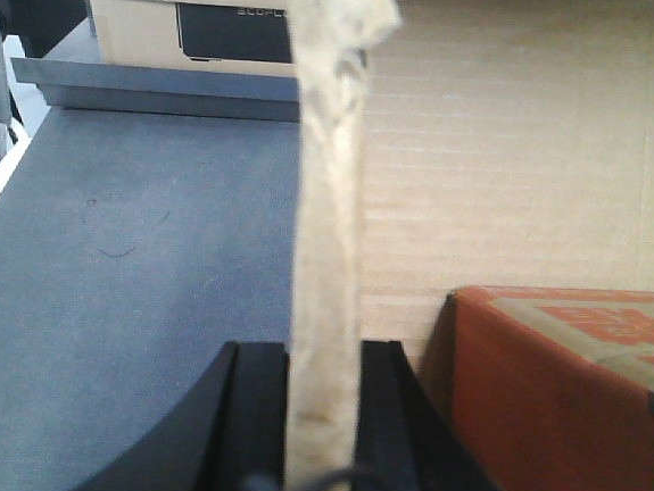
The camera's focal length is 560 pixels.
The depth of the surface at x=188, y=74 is 0.764 meters.
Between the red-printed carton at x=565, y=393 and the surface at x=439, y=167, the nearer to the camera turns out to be the red-printed carton at x=565, y=393.
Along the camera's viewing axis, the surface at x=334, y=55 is 0.074 meters out.
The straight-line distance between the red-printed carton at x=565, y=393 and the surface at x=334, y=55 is 0.132 meters.
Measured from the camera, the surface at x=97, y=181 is 0.713 meters away.
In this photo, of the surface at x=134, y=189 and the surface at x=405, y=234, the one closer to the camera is the surface at x=405, y=234.
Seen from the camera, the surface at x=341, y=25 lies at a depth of 0.074 meters.
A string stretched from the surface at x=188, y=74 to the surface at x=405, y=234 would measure 0.604 meters.
